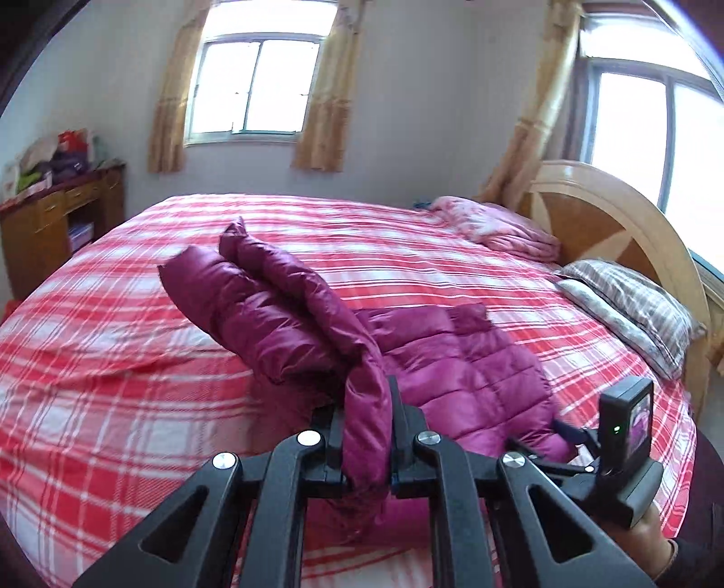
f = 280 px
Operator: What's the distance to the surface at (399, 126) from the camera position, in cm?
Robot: Roughly 185.7 centimeters from the viewpoint.
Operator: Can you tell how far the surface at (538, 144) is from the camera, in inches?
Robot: That's 42.4 inches.
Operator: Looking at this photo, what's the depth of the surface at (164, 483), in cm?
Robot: About 15.5 centimeters from the camera.
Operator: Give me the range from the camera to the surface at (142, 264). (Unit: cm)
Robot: Somewhere near 46.0 centimeters.
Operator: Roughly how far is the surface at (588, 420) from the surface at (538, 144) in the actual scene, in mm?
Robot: It's about 1443 millimeters.
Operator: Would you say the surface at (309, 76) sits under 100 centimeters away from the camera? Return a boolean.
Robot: False
